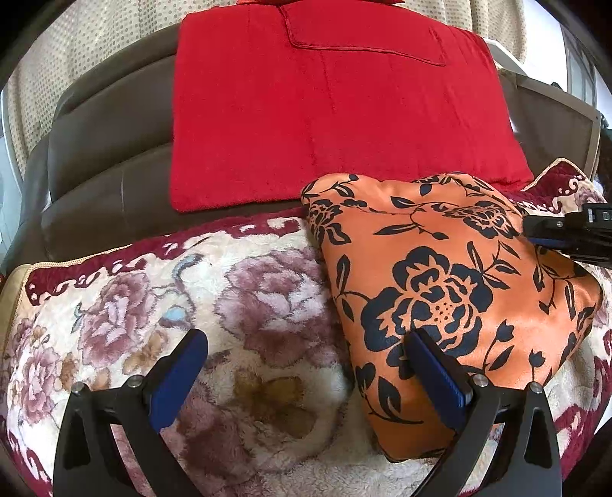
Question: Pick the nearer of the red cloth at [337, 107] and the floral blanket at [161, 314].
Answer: the floral blanket

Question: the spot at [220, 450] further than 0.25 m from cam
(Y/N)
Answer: N

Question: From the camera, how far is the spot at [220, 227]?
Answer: 0.31 m

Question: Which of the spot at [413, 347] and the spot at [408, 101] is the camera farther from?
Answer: the spot at [408, 101]

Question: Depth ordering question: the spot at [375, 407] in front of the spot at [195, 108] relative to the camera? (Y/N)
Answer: Y

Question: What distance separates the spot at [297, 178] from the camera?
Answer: 0.36 m

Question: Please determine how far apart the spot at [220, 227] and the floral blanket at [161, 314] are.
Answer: 0.15 m

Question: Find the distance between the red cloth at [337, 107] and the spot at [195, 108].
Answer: 0.25 m

